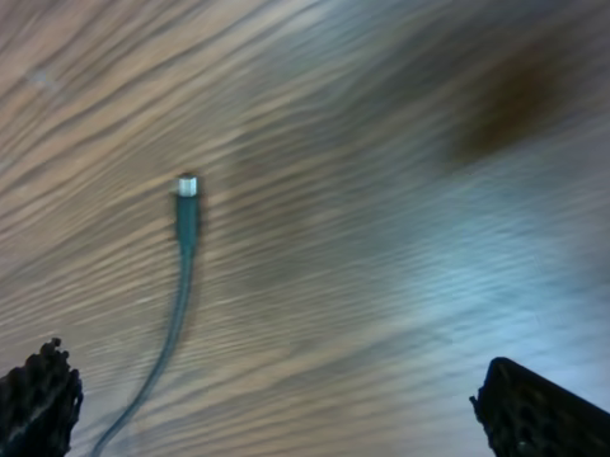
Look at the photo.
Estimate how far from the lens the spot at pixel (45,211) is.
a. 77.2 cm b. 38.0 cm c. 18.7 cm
c
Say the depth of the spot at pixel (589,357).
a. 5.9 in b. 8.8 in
a
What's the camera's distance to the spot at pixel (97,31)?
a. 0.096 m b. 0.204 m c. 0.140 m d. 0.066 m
c
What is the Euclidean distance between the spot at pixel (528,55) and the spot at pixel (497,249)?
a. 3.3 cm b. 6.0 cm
b
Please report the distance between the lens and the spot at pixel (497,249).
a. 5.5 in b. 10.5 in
a
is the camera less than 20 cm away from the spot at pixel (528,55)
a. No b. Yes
b
